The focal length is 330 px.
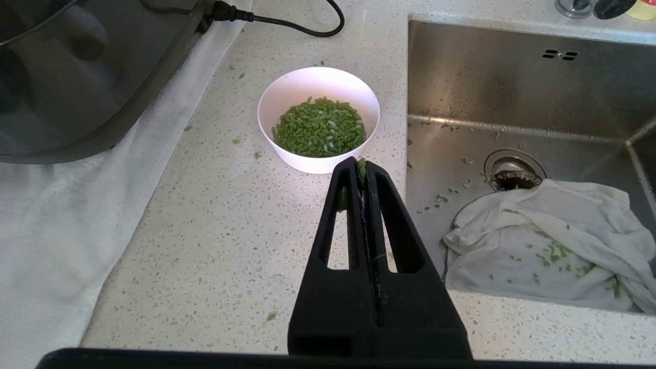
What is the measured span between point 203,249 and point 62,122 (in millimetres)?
151

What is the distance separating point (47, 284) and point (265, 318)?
0.204m

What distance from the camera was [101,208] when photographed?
0.332 metres

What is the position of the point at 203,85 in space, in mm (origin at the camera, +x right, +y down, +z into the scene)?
(-163, -126, 423)

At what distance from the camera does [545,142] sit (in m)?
0.637

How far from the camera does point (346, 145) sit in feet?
1.198

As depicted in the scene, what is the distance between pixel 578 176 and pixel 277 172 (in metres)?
0.567

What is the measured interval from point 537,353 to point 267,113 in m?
0.328

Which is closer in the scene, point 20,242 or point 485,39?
point 20,242

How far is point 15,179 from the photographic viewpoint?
342 millimetres

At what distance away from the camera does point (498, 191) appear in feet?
1.883

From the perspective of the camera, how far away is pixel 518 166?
1.996 ft

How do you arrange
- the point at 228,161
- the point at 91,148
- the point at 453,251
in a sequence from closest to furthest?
1. the point at 91,148
2. the point at 228,161
3. the point at 453,251

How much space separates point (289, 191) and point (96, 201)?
19.7 cm

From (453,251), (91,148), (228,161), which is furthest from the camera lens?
(453,251)

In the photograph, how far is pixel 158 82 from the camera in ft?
1.035

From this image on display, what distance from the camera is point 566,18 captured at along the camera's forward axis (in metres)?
0.508

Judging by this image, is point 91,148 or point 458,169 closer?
point 91,148

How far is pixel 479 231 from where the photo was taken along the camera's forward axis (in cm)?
52.8

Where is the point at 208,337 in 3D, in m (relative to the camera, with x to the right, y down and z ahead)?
(-0.102, 0.128, 0.274)

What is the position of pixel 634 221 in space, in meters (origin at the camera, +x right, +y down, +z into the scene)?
(0.499, 0.061, 0.540)

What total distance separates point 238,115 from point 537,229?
0.488 metres

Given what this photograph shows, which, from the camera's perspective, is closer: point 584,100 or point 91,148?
point 91,148
